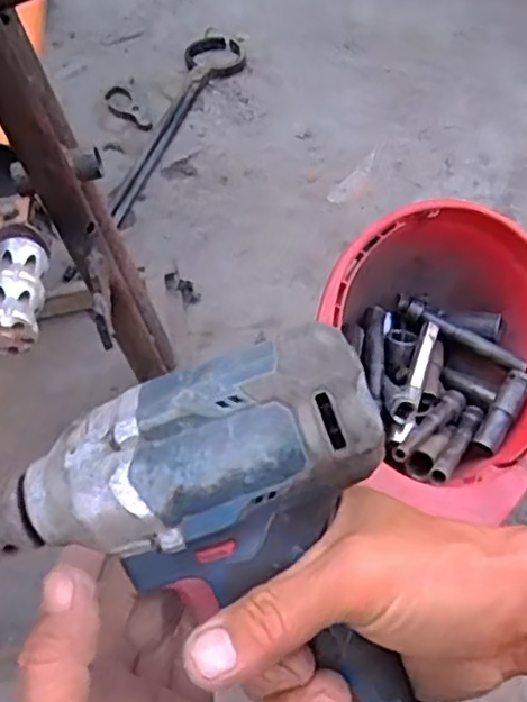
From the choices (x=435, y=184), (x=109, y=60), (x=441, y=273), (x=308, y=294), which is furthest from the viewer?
(x=109, y=60)

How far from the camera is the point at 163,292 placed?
2.455ft

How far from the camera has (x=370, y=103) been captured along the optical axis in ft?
2.965

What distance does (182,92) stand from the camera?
3.029 feet

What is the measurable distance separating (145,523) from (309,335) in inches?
3.37

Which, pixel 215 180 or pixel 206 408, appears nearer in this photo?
pixel 206 408

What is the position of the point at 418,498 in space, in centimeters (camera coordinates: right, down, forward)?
(11.3, 10.6, 52.9)

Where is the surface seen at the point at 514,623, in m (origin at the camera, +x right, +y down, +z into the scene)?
(0.092, 0.099, 0.269)

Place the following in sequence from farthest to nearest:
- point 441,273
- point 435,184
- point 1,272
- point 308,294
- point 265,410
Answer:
point 435,184 → point 308,294 → point 441,273 → point 1,272 → point 265,410

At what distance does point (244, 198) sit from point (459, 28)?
1.407ft

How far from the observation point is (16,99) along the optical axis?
37.8cm

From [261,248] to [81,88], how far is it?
37.0 cm

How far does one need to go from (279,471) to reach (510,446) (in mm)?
397

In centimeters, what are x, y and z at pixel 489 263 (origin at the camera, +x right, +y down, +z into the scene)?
(20.4, -7.9, 64.0)

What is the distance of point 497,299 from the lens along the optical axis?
2.151ft

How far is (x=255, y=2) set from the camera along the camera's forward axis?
102.8 cm

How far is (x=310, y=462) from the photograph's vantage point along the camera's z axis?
249 millimetres

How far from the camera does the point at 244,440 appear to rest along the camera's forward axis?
9.72 inches

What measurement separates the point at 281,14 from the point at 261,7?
0.127ft

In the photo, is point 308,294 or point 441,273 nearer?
point 441,273

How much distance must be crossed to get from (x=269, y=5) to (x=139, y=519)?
95.6 centimetres

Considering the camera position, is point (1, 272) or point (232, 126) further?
point (232, 126)

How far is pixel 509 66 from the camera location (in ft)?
3.032
